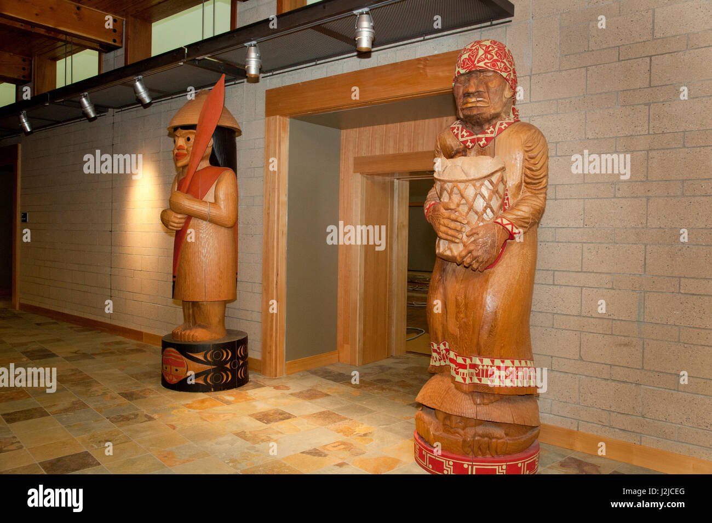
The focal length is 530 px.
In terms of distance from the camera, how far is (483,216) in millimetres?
2684

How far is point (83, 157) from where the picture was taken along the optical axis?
7.46m

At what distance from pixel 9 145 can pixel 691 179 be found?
969 centimetres

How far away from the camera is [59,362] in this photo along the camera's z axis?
211 inches

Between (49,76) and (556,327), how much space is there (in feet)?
25.0

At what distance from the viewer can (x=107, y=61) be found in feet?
22.4

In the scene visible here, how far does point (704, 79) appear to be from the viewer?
9.38 ft

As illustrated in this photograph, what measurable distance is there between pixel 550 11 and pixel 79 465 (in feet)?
12.8

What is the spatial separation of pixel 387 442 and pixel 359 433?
0.80 feet

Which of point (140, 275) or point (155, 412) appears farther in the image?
point (140, 275)

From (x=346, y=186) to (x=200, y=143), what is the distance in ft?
5.75

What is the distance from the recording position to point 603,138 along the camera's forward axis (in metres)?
3.19

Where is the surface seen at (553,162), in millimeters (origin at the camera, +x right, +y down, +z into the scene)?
(1256, -632, 3381)

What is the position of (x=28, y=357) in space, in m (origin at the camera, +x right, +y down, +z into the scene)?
(-3.40, 1.00, 5.51)

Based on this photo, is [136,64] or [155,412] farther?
[136,64]

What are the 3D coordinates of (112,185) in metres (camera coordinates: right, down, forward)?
(-3.20, -0.99, 6.97)

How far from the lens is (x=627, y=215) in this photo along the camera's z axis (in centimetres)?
311

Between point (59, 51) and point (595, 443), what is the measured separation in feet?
25.8

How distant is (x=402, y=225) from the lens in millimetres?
5980

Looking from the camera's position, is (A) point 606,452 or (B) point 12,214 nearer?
(A) point 606,452

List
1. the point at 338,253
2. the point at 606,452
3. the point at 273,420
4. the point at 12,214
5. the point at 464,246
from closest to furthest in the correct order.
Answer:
the point at 464,246
the point at 606,452
the point at 273,420
the point at 338,253
the point at 12,214

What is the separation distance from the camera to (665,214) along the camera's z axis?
2988 millimetres

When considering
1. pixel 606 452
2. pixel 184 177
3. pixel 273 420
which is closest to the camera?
pixel 606 452
